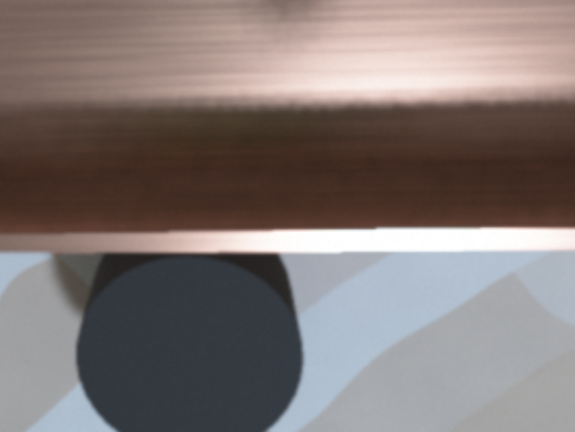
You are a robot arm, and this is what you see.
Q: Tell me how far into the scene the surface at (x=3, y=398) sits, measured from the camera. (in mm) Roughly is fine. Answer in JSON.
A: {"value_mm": 240}
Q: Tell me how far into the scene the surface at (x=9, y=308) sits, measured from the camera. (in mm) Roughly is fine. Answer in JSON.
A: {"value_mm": 231}
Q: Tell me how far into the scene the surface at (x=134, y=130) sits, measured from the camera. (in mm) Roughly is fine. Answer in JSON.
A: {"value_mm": 214}
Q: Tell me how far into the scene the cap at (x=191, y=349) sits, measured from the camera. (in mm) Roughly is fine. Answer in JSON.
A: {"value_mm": 204}
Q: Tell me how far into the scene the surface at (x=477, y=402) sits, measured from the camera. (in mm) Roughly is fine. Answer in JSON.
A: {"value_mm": 251}
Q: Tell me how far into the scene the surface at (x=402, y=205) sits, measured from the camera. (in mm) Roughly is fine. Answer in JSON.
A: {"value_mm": 201}
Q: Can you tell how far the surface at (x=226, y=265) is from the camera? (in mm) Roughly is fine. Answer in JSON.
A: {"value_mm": 197}
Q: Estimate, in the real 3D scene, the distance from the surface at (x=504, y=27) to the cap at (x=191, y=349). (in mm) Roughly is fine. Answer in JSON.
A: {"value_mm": 100}
